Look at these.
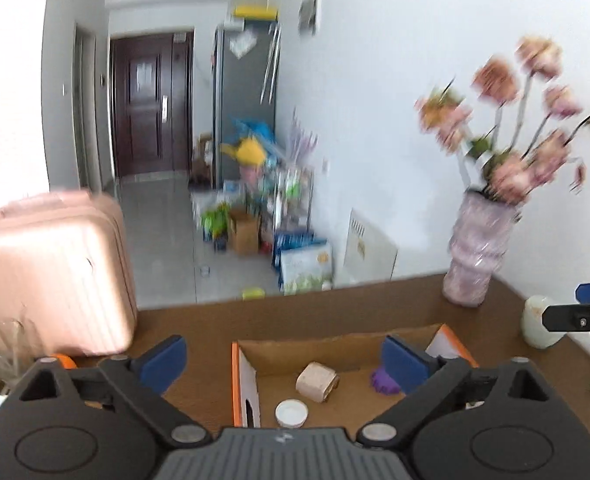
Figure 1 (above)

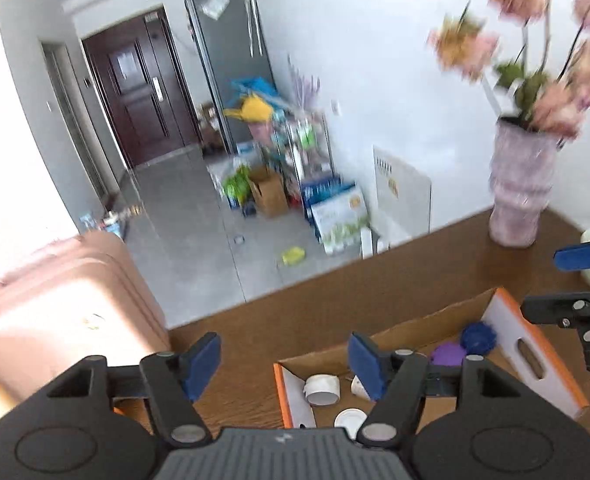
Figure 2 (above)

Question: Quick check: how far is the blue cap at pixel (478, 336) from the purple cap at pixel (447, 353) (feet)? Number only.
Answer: 0.2

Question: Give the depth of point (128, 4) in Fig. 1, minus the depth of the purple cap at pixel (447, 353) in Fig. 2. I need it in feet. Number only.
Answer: 8.4

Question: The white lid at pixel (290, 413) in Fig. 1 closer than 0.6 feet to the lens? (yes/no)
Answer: No

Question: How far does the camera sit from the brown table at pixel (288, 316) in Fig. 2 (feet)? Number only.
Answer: 1.7

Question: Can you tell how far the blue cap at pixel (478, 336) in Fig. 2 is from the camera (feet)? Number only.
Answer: 1.3

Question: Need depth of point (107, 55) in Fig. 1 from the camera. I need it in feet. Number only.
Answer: 10.8

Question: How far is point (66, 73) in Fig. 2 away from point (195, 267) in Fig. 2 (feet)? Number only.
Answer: 9.6

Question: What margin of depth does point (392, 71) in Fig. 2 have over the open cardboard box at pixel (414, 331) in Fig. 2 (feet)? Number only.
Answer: 2.3

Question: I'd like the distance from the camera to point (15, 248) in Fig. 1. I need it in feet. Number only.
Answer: 1.0

